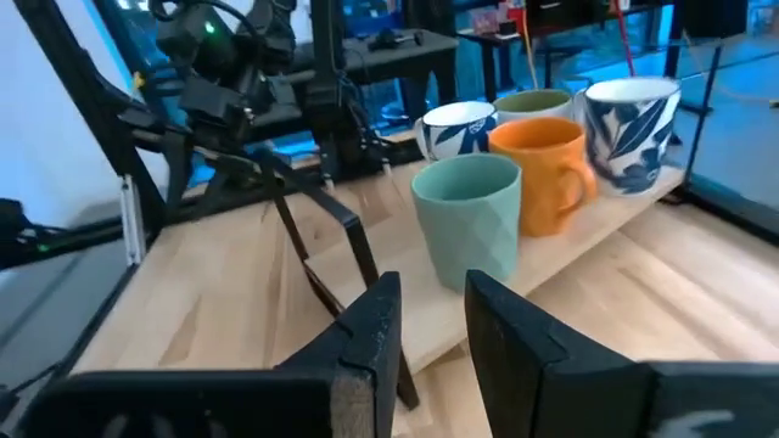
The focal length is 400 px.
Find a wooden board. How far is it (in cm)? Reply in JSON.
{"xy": [433, 316], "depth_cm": 33.1}
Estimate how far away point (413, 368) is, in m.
0.302
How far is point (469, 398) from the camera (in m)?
0.312
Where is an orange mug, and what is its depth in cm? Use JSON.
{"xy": [548, 166], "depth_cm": 34.6}
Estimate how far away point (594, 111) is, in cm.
39.6
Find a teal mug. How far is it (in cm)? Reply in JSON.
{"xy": [466, 187], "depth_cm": 36.3}
